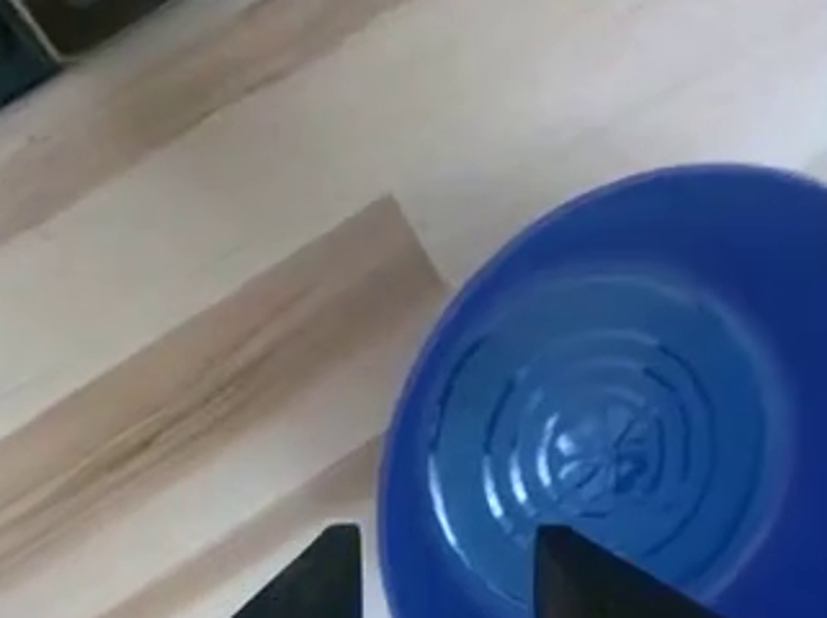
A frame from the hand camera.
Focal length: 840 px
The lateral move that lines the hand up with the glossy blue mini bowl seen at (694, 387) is 6.5 cm right.
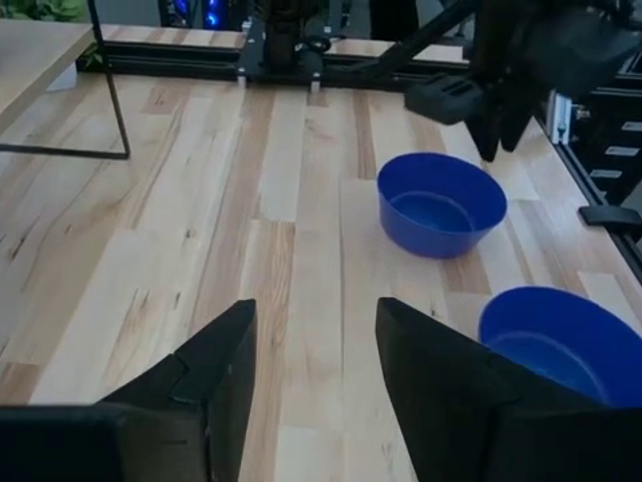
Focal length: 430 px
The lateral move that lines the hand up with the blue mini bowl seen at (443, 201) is 16.6 cm right.
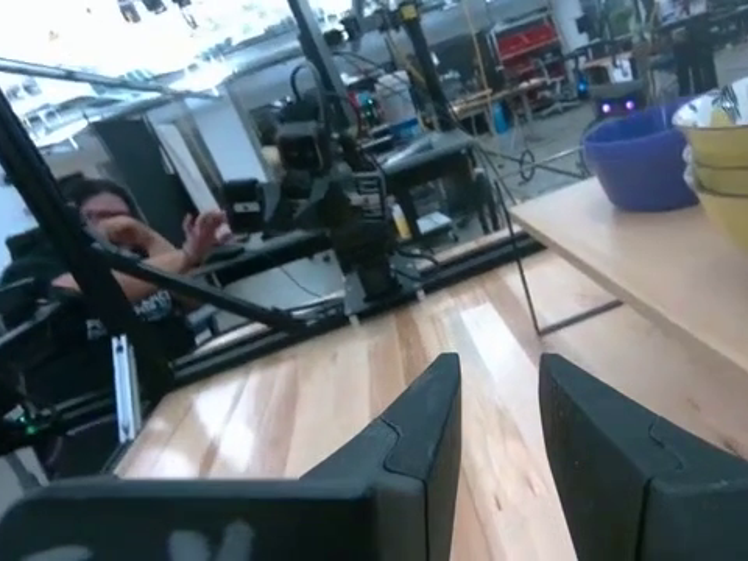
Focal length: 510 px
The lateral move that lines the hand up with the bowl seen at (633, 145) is 11.6 cm right.
